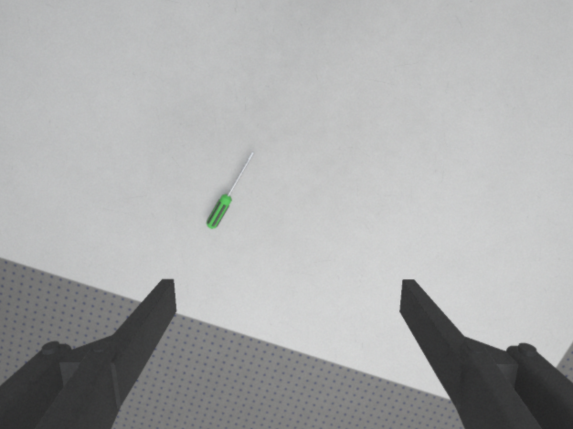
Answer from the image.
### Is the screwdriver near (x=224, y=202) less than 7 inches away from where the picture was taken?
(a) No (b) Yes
a

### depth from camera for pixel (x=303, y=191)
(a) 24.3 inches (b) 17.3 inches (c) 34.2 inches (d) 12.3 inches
b

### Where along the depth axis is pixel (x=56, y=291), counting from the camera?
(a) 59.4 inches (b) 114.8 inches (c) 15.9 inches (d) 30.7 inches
a

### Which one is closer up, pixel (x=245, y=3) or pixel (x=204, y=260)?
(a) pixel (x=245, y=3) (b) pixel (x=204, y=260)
a

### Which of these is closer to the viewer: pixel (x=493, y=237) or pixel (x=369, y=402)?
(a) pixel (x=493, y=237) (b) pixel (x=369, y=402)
a

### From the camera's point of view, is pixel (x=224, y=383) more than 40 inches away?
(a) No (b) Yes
b

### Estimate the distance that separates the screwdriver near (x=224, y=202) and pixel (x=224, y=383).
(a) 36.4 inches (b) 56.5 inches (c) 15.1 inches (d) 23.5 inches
b

